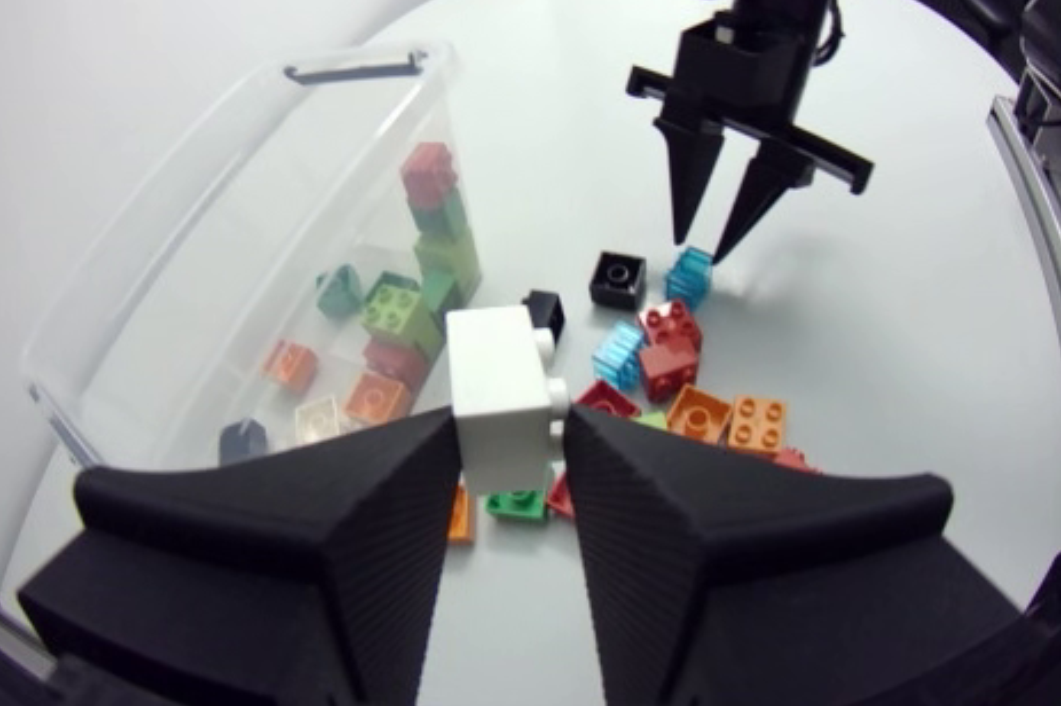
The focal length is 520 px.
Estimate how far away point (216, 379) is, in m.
0.16
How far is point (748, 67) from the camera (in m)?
0.22
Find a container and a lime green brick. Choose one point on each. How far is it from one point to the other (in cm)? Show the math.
Container: at (237, 340), depth ≈ 16.6 cm
Lime green brick: at (399, 319), depth ≈ 29.6 cm
Difference across the image ≈ 3.3 cm
Depth difference = 29.6 - 16.6 = 13.0 cm
Distance = √(difference across the image² + depth difference²) = √(3.3² + 13.0²) = 13.4 cm
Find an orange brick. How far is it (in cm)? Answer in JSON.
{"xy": [700, 411], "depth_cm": 26.8}
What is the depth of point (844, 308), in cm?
30.2
